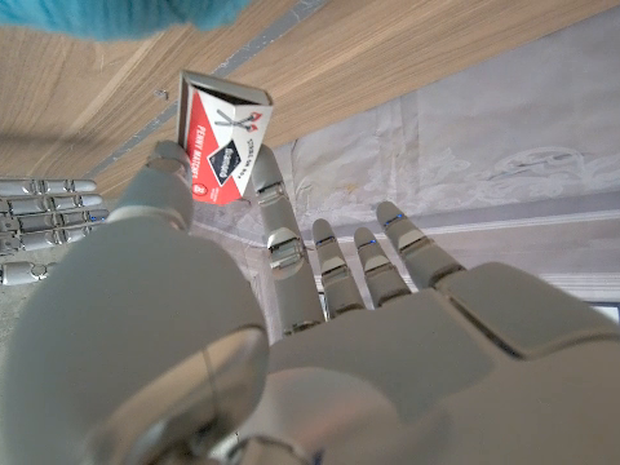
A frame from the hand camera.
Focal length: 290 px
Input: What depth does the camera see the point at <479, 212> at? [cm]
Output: 40.5 centimeters.
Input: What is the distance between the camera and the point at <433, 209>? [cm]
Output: 44.1 centimeters.
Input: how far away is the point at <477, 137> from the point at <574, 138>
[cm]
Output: 10.2 centimeters.
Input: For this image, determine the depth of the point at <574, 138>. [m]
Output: 0.351 meters.
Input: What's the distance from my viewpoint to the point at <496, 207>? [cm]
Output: 39.3 centimeters.
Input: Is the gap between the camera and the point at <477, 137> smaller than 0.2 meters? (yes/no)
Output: No.
